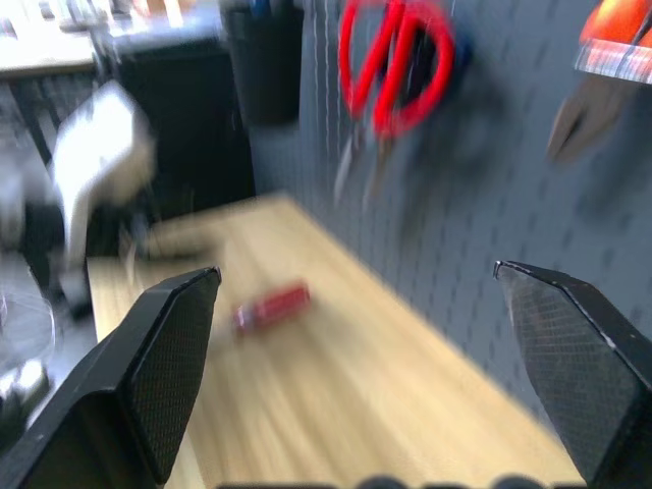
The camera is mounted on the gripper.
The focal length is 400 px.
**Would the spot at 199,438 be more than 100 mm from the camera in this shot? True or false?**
True.

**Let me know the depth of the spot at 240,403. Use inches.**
13.0

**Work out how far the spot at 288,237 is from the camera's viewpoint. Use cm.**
53.1

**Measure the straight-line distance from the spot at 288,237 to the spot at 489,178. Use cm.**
30.8

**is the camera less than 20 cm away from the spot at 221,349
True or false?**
False.

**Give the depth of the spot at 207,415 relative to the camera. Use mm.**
324

